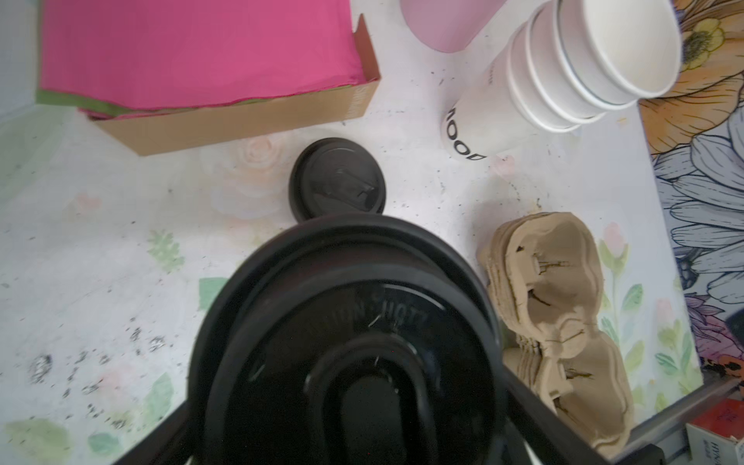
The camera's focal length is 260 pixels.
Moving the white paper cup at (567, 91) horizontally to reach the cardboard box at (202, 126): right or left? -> left
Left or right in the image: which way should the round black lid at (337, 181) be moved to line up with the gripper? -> right
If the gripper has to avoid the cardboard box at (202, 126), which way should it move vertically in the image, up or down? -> down
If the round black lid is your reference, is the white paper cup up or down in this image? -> up
